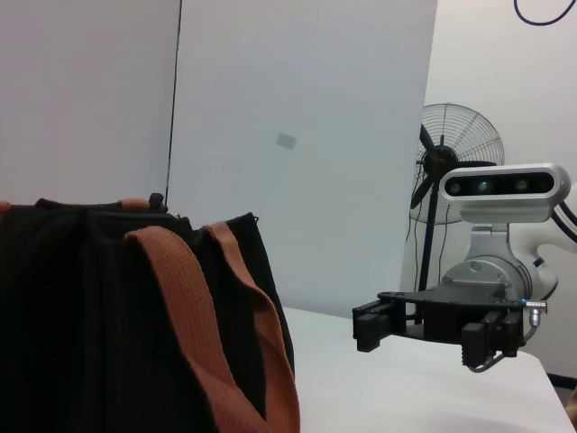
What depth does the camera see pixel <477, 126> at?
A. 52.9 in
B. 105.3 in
B
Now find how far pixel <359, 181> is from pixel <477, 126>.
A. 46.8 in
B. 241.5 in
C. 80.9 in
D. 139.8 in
C
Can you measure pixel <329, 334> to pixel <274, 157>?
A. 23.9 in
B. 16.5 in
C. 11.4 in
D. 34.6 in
C
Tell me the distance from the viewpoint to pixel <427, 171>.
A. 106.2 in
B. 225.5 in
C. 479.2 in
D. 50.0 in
A
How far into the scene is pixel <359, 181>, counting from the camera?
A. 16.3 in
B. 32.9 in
B
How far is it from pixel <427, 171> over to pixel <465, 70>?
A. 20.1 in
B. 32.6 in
A
